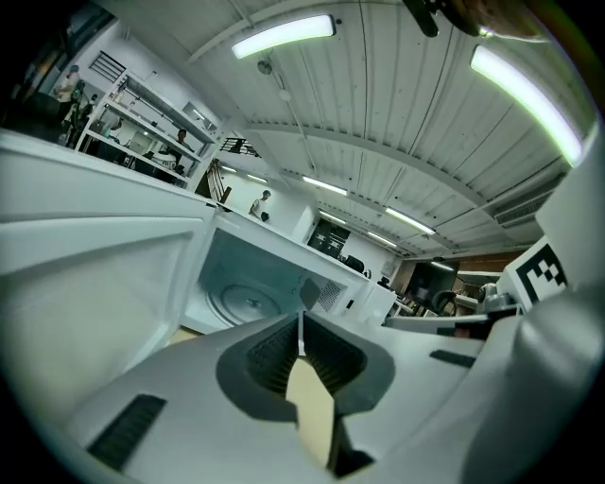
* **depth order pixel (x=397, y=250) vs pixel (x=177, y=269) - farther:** pixel (x=397, y=250)
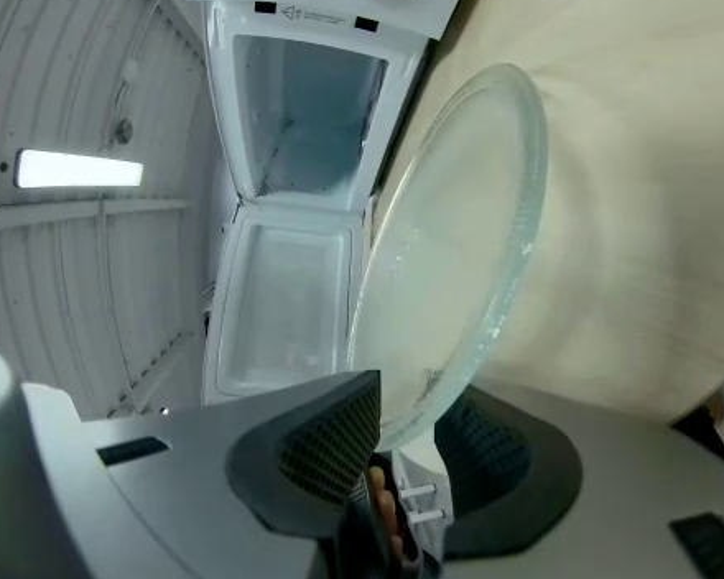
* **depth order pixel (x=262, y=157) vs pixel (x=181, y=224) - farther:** pixel (x=181, y=224)
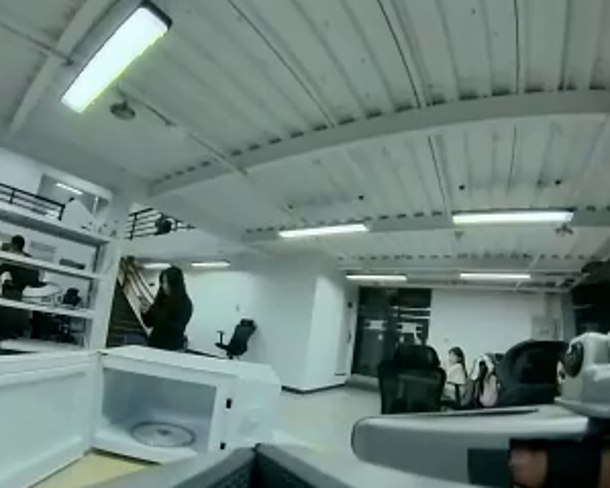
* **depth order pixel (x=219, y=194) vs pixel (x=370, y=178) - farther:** pixel (x=219, y=194)
